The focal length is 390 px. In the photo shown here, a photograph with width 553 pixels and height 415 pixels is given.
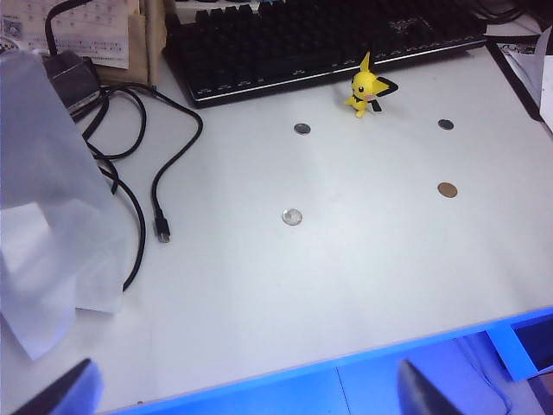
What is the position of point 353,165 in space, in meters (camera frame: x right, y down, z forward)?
(0.075, -0.046, 0.422)

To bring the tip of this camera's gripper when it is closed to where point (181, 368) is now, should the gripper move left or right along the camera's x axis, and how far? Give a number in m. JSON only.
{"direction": "left", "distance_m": 0.063}

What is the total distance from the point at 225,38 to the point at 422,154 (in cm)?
26.7

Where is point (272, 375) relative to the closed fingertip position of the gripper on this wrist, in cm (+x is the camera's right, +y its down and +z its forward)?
(0.1, 8.3, 19.0)

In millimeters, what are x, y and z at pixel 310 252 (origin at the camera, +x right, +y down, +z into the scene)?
(24, 39, 350)

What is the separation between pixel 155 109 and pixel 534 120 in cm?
47.2

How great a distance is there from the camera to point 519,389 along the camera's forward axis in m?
1.025

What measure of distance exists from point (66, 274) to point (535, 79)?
619 mm

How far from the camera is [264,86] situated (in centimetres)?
46.0

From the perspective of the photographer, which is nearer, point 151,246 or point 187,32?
point 151,246

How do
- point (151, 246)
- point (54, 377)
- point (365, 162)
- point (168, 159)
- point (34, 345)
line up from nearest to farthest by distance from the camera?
point (34, 345) → point (54, 377) → point (151, 246) → point (168, 159) → point (365, 162)

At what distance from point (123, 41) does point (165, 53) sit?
83mm

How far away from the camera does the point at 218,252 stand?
0.339 metres

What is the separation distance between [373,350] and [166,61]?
0.409 m

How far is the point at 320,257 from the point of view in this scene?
0.348 metres

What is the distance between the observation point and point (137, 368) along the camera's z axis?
0.277 metres

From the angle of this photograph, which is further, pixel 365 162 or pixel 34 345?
pixel 365 162

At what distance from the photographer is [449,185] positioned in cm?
41.9

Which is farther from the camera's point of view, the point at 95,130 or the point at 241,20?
the point at 241,20

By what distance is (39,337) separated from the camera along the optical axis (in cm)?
25.0

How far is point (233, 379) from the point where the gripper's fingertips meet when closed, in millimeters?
204

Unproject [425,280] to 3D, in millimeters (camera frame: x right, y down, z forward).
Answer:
(124, 63, 346)

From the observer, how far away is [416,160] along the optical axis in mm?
438

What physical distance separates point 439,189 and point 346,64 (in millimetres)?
200

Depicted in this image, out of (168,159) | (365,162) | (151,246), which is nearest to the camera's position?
(151,246)

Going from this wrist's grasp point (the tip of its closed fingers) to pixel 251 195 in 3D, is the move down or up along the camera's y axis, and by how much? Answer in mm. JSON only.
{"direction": "up", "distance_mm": 50}

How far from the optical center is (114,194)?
0.362 metres
